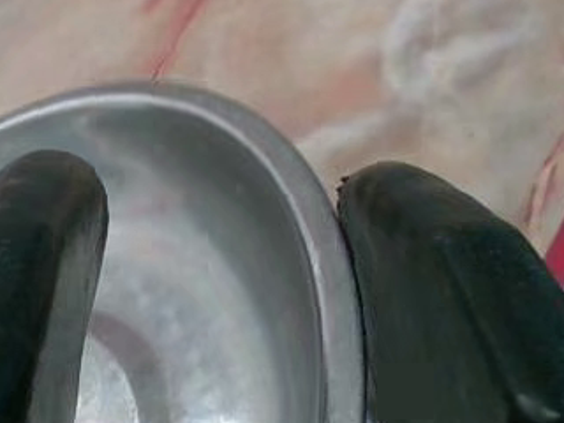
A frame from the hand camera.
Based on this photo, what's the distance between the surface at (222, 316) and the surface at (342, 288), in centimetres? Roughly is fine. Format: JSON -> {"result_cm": 5}
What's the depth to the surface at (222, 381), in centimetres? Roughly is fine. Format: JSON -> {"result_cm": 14}
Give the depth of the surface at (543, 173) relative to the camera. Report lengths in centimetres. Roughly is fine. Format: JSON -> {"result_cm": 15}
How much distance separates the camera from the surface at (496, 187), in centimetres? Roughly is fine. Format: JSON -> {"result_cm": 16}
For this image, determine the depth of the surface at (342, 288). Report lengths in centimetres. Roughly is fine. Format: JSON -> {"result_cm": 10}
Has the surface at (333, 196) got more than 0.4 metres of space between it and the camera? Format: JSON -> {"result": false}
